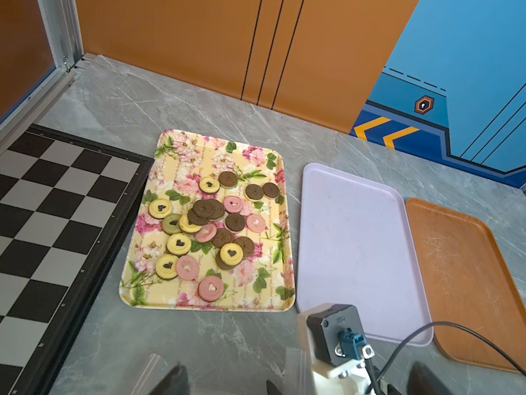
[request] Does the flowered tray seen at 190,155 measure less than 10 cm from side to side? Return a boolean.
[reply] False
[request] I want to know how far the pink cookie seen at 211,289 is from the camera. Measure in centimetres.
[reply] Approximately 37.6 cm.
[request] Estimate depth: the flowered tray seen at 190,155. Measure in centimetres.
[reply] Approximately 50.3 cm.
